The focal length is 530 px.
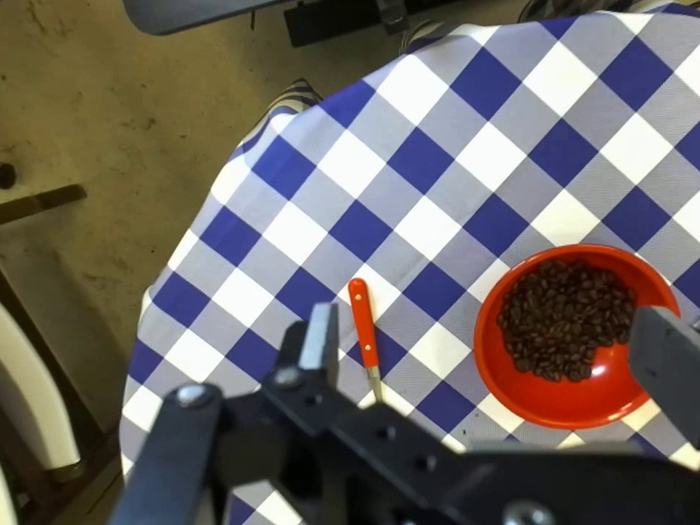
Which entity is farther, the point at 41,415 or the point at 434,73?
the point at 41,415

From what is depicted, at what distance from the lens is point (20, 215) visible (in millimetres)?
1098

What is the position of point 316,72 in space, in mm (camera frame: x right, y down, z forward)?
(-71, -414, 1171)

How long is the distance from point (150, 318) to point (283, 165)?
0.20 metres

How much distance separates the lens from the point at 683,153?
425 millimetres

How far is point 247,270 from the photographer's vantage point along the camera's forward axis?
1.640ft

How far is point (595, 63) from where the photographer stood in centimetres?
41.6

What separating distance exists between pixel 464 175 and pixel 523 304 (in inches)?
4.94

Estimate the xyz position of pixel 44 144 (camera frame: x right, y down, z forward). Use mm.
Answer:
(-698, -271, 1271)

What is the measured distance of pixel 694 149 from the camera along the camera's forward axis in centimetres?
42.3

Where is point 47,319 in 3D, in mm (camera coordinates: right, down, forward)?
(-786, 148, 1445)

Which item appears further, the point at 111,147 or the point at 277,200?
the point at 111,147

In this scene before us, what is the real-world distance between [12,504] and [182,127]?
0.80m

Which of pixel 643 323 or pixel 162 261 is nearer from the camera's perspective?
pixel 643 323

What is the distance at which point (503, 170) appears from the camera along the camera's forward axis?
447mm

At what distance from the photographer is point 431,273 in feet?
1.57

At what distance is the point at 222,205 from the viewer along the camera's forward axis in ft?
1.59

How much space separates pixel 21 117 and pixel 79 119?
0.13m

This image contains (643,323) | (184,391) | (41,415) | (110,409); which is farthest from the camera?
(110,409)

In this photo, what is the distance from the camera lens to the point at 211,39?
1.17 meters

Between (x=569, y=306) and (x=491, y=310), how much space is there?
0.07 meters

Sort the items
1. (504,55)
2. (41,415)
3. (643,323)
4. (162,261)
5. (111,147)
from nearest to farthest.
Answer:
(643,323)
(504,55)
(41,415)
(111,147)
(162,261)

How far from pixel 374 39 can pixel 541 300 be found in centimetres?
84.2
